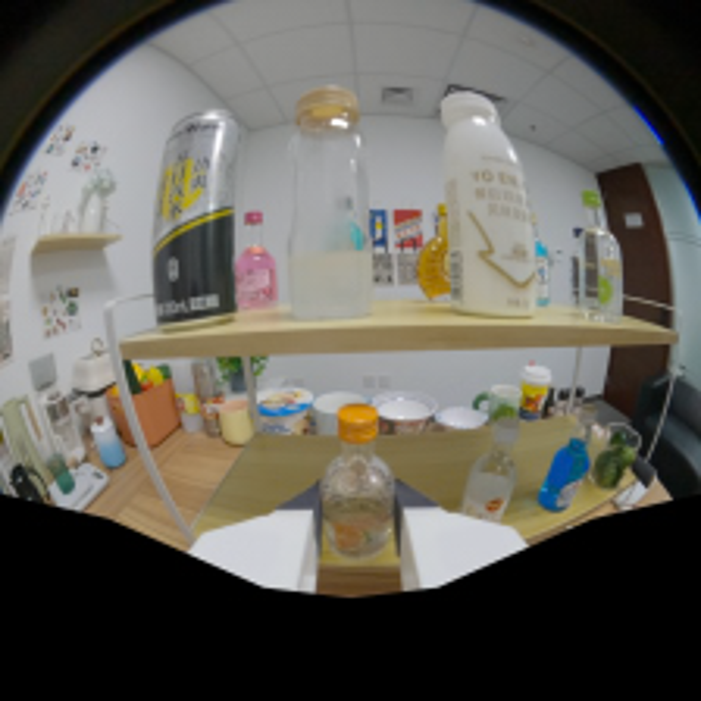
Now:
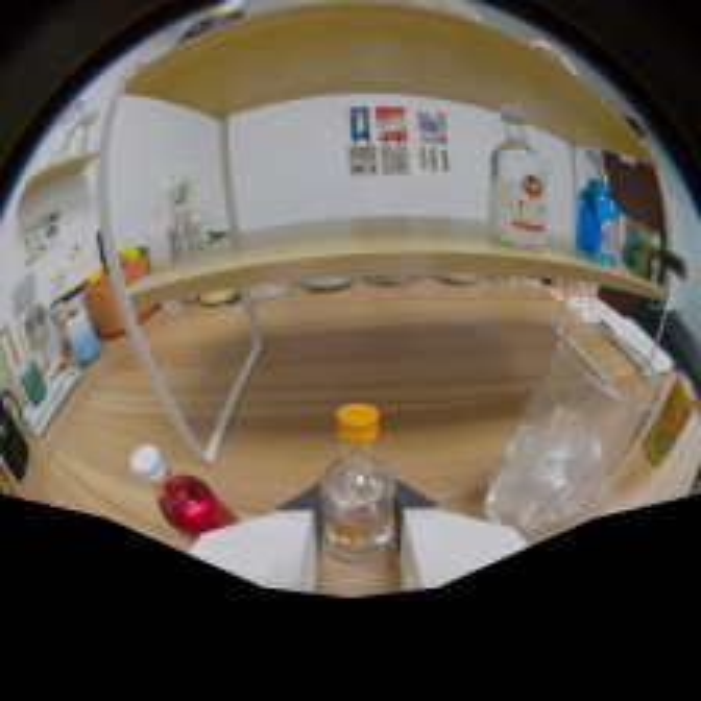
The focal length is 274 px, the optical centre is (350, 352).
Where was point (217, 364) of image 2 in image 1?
hidden
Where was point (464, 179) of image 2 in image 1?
hidden
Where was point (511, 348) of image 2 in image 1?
hidden
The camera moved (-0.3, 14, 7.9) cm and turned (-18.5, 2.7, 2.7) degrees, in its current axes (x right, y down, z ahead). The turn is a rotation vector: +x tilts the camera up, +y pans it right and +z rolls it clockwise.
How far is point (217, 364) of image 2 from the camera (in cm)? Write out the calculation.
Same point in image 1: hidden, so can't triangulate
Depth by eye ≈ 33.7 cm
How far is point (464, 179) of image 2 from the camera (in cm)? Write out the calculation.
Same point in image 1: hidden, so can't triangulate
Depth by eye ≈ 154.7 cm
